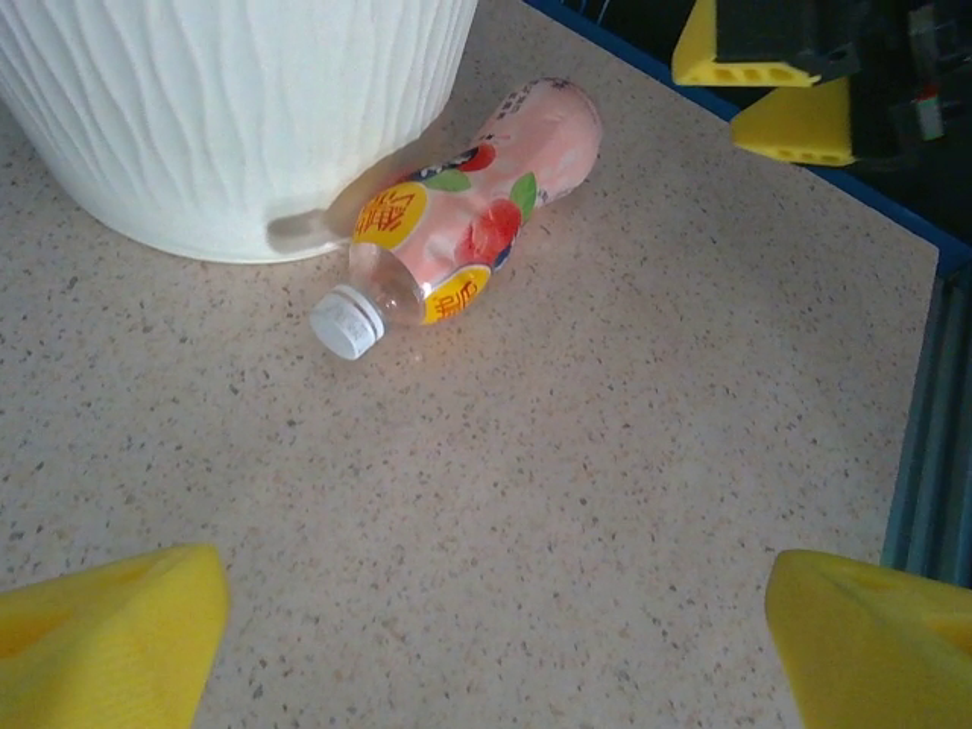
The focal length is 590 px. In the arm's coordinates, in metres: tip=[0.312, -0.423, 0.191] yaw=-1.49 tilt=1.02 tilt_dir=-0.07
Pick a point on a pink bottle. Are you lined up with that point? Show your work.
Pink bottle: pixel (462, 220)
Going straight down, the gripper lands at: (392, 658)
Gap right in the image ≈ 0.009 m
Gap up in the image ≈ 0.178 m
Image right, in the arm's axes = (cos(yaw), sin(yaw)) = (cos(-1.49), sin(-1.49)) = (0.081, -0.997)
Image up, in the arm's axes = (-sin(yaw), cos(yaw)) = (0.997, 0.081)
Move = gap right × image right + gap up × image up = 0.009 × (0.081, -0.997) + 0.178 × (0.997, 0.081) = (0.178, 0.005) m
New position = tip + move = (0.312, -0.423) + (0.178, 0.005) = (0.490, -0.418) m
Length of the move = √(0.178² + 0.005²) = 0.178 m
Lined up (within 0.02 m)? 0.178 ≥ 0.02, so no
